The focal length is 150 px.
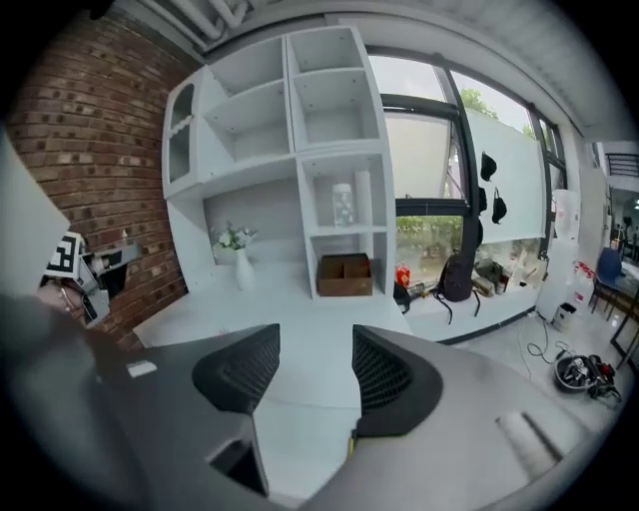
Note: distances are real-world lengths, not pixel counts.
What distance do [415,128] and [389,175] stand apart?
107.7cm

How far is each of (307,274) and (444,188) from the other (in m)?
1.340

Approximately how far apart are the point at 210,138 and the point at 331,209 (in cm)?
68.0

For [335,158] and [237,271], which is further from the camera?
[237,271]

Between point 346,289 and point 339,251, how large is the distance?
33.7 cm

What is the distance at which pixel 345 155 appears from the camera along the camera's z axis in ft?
1.352

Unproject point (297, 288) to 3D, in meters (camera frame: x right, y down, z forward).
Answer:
(-0.096, 0.164, 0.661)

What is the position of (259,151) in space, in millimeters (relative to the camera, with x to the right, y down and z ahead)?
(-307, -526, 665)

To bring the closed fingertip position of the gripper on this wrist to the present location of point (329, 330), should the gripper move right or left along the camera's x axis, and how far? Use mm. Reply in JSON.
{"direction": "right", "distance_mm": 40}

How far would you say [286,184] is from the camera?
0.751 metres

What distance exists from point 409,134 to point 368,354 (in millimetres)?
1493

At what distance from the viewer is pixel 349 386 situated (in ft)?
0.765

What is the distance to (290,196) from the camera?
76.7 cm

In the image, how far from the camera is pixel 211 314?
0.491 metres

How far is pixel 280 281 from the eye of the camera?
748 millimetres

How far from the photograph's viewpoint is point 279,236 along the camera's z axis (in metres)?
0.838

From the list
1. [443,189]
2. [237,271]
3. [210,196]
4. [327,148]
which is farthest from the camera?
[443,189]

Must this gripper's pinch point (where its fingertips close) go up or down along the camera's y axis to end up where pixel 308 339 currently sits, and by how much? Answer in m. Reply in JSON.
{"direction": "down", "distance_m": 0.183}

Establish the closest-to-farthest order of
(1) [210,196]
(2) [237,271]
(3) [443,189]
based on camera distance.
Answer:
(2) [237,271] → (1) [210,196] → (3) [443,189]

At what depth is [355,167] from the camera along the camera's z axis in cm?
53.9

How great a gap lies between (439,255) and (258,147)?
164.8 centimetres

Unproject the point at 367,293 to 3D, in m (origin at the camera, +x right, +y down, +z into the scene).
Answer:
(0.179, 0.150, 0.519)

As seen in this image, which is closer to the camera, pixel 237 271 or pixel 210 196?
pixel 237 271

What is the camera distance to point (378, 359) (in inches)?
2.45

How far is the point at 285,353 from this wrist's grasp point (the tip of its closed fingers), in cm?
30.7

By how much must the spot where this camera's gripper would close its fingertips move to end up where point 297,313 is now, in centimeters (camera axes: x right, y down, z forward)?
(-6.5, 15.6, 38.2)

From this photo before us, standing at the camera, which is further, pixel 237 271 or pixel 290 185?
pixel 290 185
